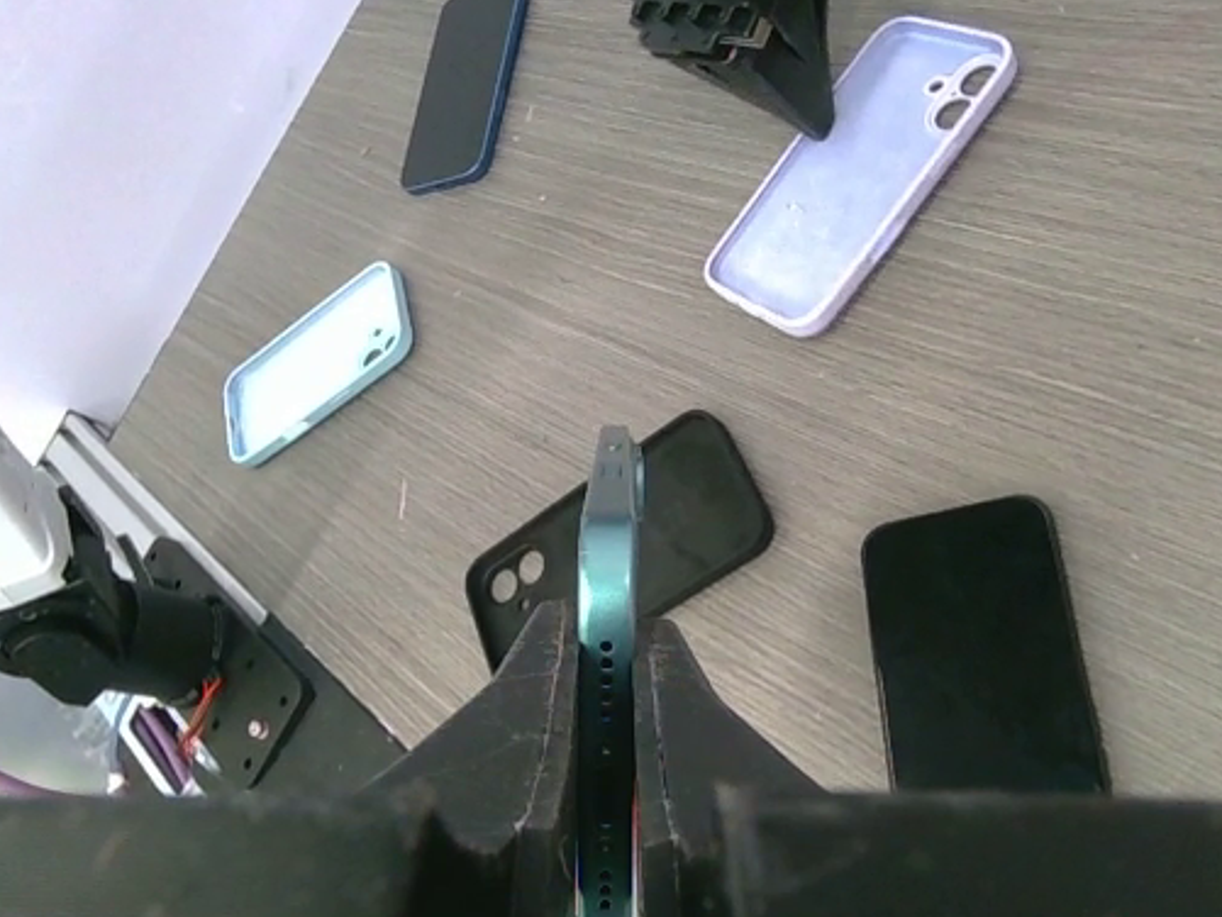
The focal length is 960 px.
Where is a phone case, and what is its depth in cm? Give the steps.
Pixel: (928, 81)
Edges: (754, 313), (965, 27)
Size in the image = sqrt((965 - 754)^2 + (313 - 27)^2) = 355 px
True size ≈ 15.5 cm
Distance = focal length * true size / size in the image = 960 * 15.5 / 355 = 41.9 cm
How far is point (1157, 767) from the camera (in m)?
0.305
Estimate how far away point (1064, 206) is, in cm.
37.5
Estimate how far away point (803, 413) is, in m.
0.411
